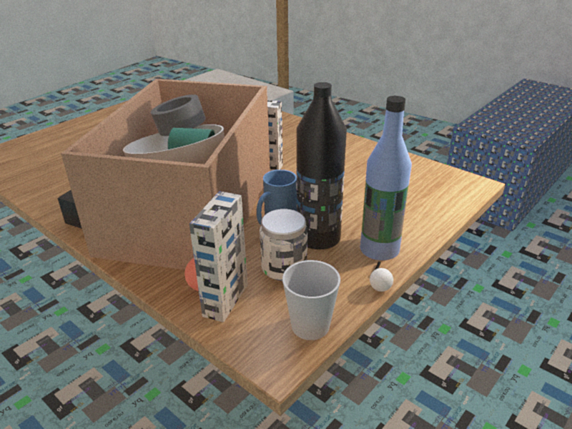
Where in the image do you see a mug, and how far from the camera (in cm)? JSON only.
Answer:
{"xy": [277, 193], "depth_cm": 98.8}

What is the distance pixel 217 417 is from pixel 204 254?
1043 millimetres

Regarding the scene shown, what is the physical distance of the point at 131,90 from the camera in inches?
161.59

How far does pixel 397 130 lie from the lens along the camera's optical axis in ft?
2.768

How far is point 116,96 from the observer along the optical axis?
4.003m

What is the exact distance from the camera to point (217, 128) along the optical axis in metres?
1.061

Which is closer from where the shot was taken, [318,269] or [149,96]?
[318,269]

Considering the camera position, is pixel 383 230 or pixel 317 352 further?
pixel 383 230

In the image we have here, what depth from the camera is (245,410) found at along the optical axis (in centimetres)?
164.9

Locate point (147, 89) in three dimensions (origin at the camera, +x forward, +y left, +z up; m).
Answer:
(1.118, 0.300, 0.272)

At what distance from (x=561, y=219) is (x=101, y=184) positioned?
7.671 feet

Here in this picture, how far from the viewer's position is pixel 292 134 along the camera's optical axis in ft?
4.693

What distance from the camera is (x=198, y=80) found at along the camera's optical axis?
2775mm

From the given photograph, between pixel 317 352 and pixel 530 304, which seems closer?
pixel 317 352

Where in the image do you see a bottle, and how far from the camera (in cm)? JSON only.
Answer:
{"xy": [386, 187], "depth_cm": 87.8}

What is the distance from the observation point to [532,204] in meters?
2.554

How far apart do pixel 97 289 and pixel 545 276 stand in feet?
6.148

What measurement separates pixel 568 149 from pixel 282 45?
179.4 centimetres

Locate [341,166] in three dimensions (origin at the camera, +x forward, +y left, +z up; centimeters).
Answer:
(91.4, -9.8, 8.4)
